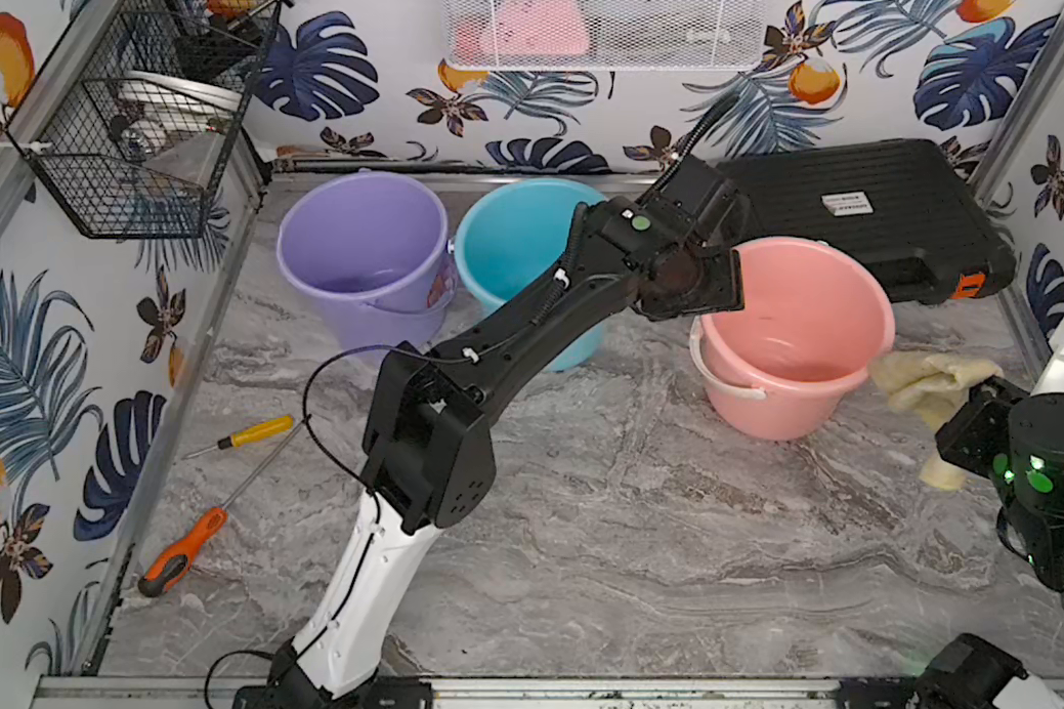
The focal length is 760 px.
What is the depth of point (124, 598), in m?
0.849
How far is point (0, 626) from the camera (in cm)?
73.4
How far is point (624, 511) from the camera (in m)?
0.901
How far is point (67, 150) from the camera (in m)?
0.767
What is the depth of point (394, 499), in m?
0.594
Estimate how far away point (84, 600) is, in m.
0.864
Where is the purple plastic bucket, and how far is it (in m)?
(373, 250), 0.940 m
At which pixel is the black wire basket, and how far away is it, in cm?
(130, 127), 85.3 cm
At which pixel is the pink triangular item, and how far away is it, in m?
(540, 12), 0.937 m
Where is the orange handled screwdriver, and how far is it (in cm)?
(170, 569), 83.6 cm
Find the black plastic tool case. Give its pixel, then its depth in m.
(949, 204), 1.115 m
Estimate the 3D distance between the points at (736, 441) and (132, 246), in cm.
79.6
